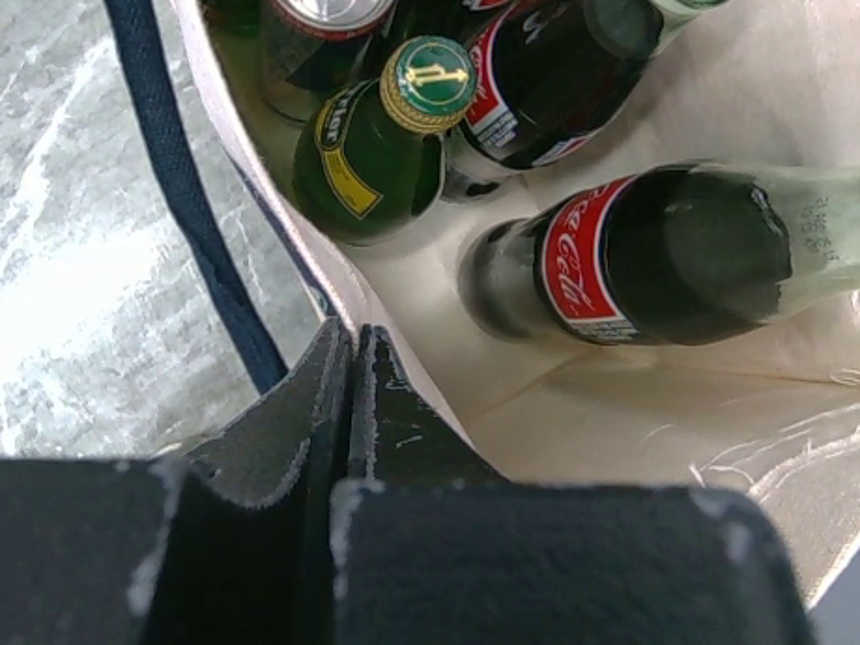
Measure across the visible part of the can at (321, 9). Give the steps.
True size ≈ 4.7 cm
Opposite edges: (263, 8), (390, 12)
Size in the image = √((390 - 263)² + (12 - 8)²) = 127 px
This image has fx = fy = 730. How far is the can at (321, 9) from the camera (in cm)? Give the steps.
Distance from the camera = focal length × true size / size in the image = 730 × 4.7 / 127 = 27.0 cm
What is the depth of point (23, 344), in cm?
36.1
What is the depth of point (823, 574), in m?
0.147
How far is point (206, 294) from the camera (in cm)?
38.0
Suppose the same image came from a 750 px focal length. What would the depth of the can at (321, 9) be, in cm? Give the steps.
Distance from the camera = focal length × true size / size in the image = 750 × 4.7 / 127 = 27.8 cm
